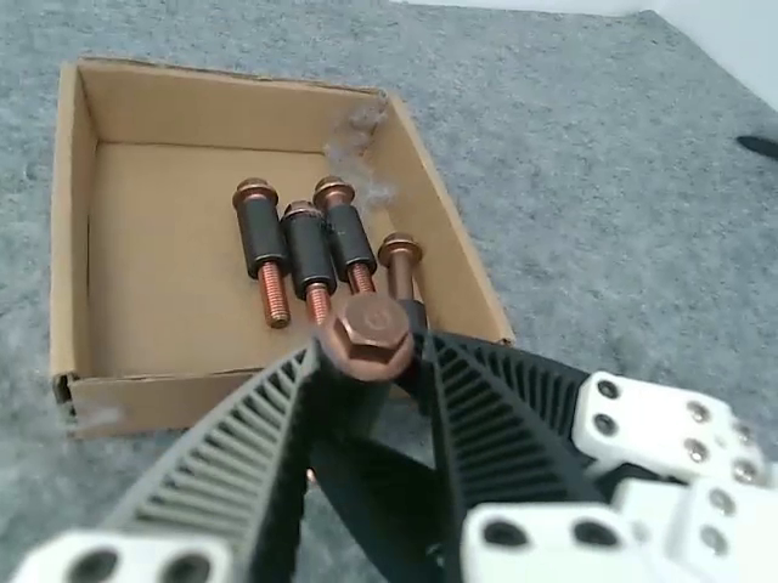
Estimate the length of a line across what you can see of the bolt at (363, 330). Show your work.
Physical size ≈ 1.8 cm
Edge pixels: (340, 308), (403, 370)
Size in the image = √((403 − 340)² + (370 − 308)²) = 88 px
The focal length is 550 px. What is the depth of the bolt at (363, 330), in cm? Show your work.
Distance = focal length × physical size / size in the image = 550 × 1.8 / 88 = 11.2 cm
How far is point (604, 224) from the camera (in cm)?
35.0
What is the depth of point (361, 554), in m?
0.18
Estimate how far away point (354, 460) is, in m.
0.12
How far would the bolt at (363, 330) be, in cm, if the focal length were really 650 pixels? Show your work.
Distance = focal length × physical size / size in the image = 650 × 1.8 / 88 = 13.3 cm
